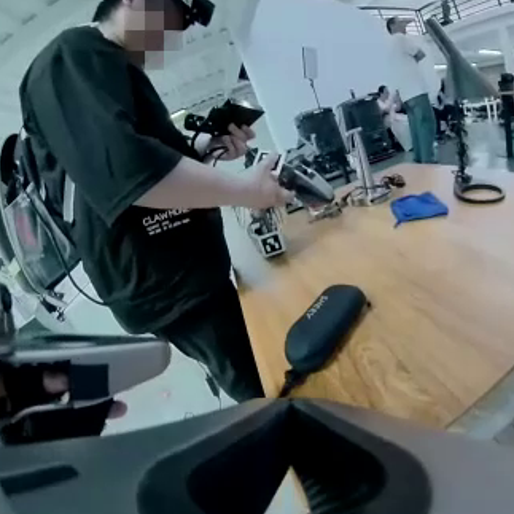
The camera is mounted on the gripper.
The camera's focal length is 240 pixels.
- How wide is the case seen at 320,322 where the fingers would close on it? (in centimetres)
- 7.2cm
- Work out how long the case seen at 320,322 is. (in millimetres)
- 171mm
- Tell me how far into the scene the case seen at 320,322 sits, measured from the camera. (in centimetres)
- 33.1cm
